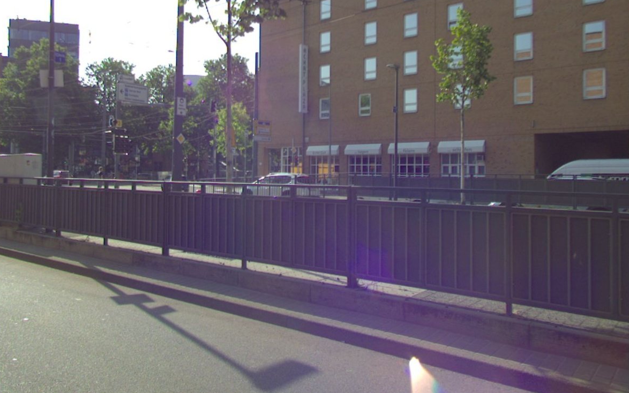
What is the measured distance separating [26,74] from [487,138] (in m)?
62.8

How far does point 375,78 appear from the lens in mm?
42102

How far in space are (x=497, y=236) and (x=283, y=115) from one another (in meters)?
44.0

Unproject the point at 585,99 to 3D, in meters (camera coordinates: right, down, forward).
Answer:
(15.91, -5.69, 33.87)

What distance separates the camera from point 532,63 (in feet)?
116

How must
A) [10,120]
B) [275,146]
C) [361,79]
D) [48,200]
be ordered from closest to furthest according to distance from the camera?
1. [48,200]
2. [361,79]
3. [275,146]
4. [10,120]

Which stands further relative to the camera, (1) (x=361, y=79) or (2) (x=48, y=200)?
(1) (x=361, y=79)

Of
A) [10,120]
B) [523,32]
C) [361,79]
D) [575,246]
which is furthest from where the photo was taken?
[10,120]

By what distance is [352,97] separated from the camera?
43.3 meters

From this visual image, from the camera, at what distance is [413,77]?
132 ft

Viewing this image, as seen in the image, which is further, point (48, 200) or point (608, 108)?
point (608, 108)

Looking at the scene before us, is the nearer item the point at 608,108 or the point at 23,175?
the point at 23,175

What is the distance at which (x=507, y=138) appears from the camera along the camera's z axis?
119 feet

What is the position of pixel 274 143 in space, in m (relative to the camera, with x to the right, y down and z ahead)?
(-3.67, -4.72, 48.48)

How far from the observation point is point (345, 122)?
43.7m

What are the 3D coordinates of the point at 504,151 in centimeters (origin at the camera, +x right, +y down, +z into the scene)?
(1216, -290, 3655)

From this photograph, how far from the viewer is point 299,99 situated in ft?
148

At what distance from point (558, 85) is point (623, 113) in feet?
12.4

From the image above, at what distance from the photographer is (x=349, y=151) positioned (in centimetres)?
4330

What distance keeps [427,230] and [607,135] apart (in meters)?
36.7

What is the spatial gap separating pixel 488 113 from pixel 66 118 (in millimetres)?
58586

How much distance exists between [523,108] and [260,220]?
33.4 meters

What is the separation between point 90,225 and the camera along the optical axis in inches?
311
